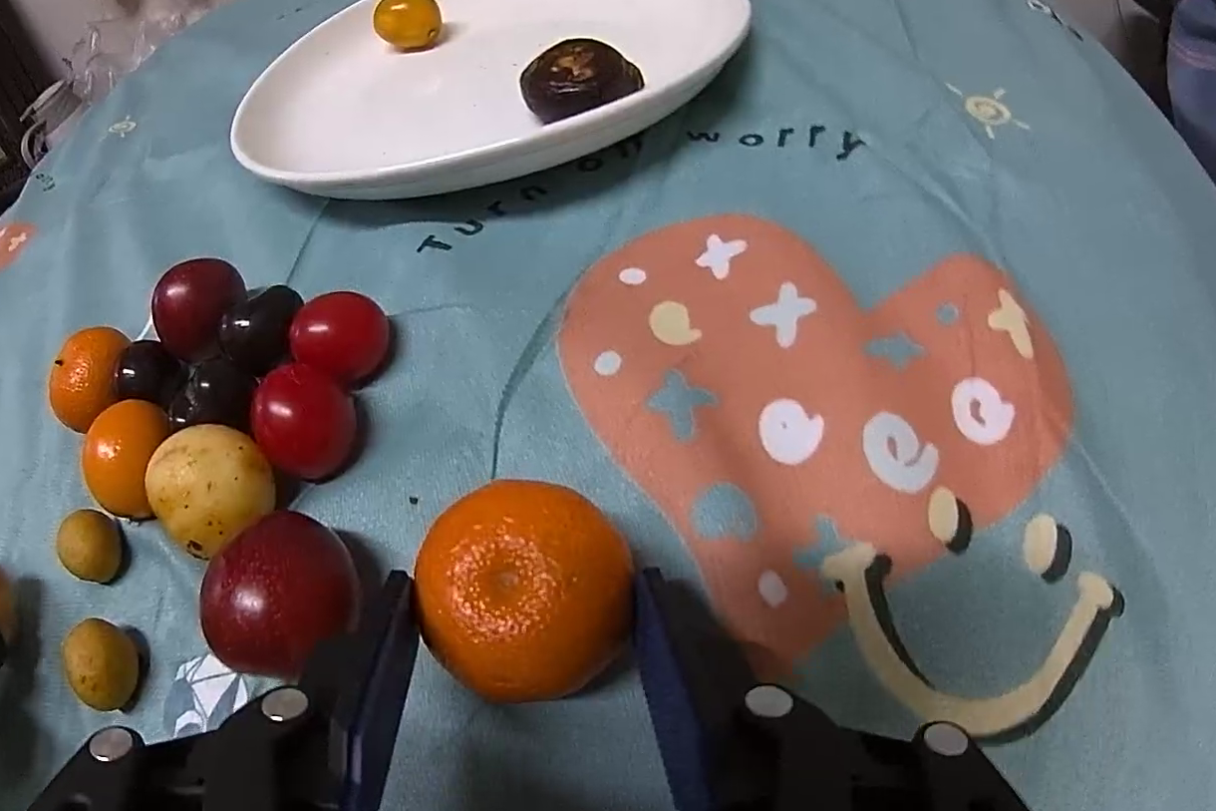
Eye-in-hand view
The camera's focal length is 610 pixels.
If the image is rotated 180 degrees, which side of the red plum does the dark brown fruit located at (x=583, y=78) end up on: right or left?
left
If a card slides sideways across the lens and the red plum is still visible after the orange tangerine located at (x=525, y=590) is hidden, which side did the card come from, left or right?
right
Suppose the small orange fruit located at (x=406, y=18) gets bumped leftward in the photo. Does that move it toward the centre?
no
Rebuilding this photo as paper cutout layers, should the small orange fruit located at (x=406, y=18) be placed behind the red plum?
yes
